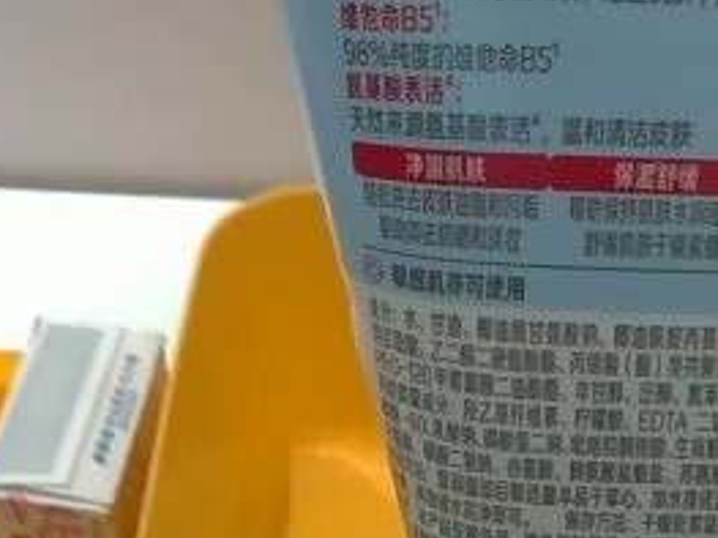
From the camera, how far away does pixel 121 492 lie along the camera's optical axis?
0.285 metres

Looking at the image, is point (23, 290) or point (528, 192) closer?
point (528, 192)

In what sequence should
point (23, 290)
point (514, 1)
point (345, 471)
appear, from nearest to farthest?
point (514, 1), point (345, 471), point (23, 290)

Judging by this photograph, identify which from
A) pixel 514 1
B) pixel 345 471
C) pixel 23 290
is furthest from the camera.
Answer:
pixel 23 290

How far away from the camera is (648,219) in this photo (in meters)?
0.081

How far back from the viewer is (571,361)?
0.292 feet

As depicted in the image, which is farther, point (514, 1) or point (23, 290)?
point (23, 290)

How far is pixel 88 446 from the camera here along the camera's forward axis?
28.9 centimetres

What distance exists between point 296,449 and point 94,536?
13.0 centimetres

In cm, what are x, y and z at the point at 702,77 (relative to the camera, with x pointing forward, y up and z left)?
(7.5, 1.4, -2.4)

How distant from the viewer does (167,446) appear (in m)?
0.271

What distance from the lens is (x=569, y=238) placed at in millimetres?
84

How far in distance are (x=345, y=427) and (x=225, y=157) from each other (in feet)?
0.592

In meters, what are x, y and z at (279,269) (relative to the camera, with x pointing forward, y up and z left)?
(0.357, -0.001, 0.024)

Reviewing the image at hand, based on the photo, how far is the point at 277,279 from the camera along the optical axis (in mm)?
358

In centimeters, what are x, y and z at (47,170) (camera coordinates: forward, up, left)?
(55.4, 4.5, 14.5)

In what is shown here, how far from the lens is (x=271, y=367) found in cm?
37.8

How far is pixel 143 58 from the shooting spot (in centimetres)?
50.9

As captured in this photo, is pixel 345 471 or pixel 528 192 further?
pixel 345 471

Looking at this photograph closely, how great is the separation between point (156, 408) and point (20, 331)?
176 millimetres

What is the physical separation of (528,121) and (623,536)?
43 mm

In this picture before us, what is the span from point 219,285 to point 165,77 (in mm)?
206

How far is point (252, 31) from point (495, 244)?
42.4 cm
